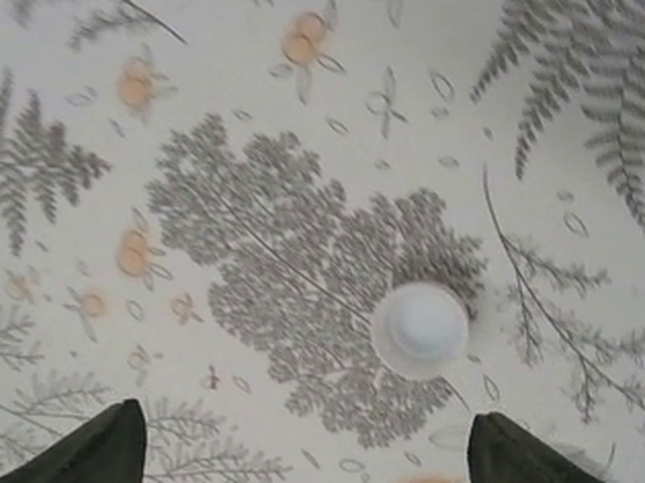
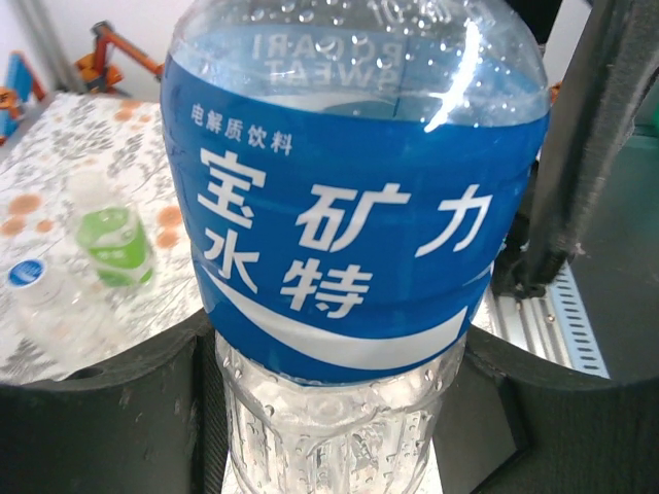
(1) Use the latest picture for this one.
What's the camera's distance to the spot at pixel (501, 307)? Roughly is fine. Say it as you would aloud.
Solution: fifty-one centimetres
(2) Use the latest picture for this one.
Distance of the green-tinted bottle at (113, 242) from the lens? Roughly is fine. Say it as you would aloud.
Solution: forty centimetres
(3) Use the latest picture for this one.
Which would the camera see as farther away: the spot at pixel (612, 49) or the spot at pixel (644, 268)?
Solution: the spot at pixel (644, 268)
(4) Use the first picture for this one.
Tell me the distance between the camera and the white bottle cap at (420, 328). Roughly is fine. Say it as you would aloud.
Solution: twenty-six centimetres
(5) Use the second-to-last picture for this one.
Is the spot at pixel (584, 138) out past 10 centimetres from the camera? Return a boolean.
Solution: true
